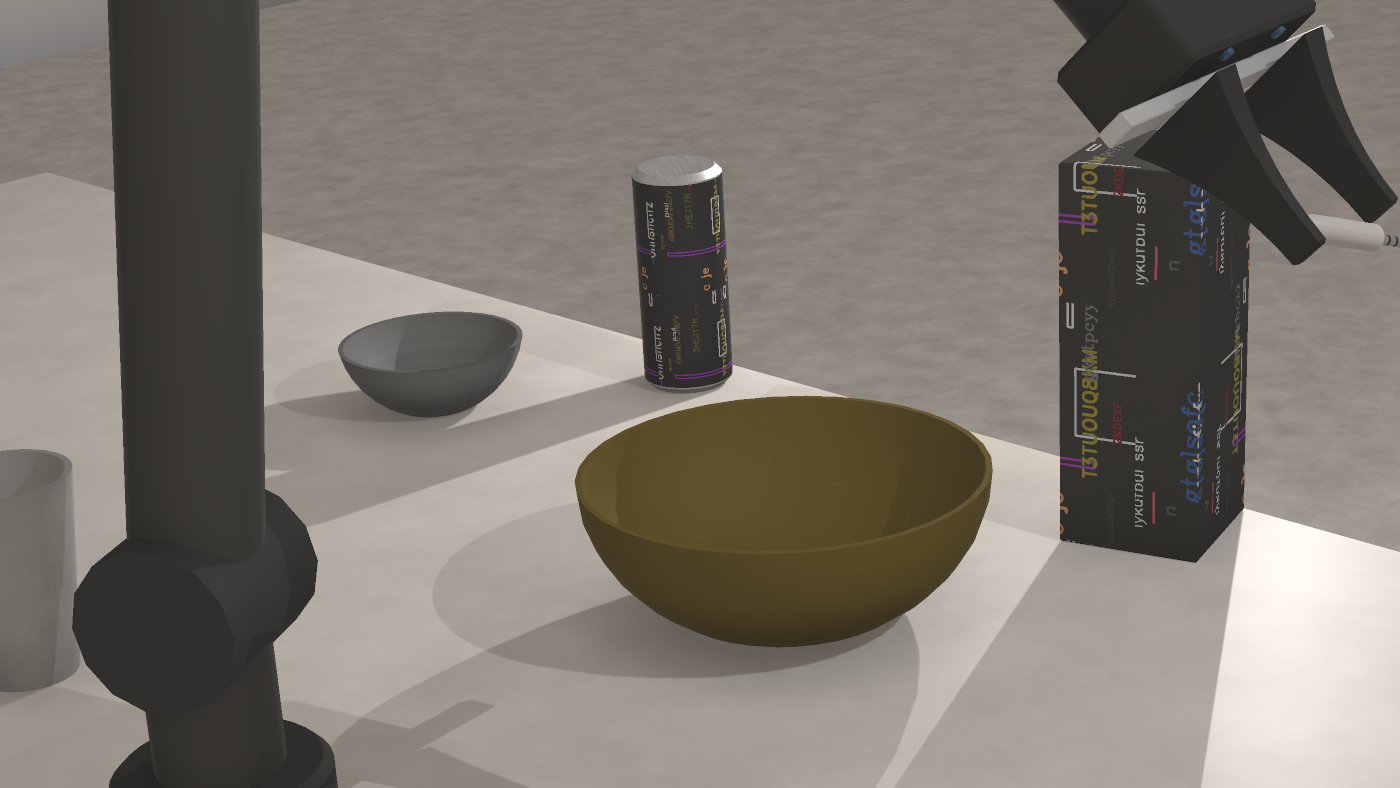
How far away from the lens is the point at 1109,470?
1232 mm

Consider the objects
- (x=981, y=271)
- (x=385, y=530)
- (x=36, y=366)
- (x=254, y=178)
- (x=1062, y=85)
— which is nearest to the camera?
(x=1062, y=85)

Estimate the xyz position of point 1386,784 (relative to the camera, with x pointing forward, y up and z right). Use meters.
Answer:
(1.015, -0.158, 0.278)

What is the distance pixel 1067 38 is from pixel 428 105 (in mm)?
1464

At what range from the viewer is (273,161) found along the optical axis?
5043mm

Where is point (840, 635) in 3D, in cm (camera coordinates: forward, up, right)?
(113.5, -10.9, 6.4)

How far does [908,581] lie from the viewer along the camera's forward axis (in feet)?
3.66

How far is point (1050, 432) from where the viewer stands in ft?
11.22

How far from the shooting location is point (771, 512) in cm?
126.2

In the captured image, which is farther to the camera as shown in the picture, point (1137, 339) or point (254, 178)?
point (1137, 339)

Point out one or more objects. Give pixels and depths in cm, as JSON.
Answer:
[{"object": "plug", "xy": [1353, 233], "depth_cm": 80.1}, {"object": "bowl", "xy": [429, 352], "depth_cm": 153.1}]

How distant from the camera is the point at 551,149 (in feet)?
16.44

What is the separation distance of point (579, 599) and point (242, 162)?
0.38 m

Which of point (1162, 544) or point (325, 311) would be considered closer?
point (1162, 544)

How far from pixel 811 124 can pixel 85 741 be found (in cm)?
406.8

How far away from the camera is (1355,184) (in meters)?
0.82

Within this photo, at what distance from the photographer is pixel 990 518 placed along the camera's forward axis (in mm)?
1290

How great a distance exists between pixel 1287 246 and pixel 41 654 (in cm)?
63.5
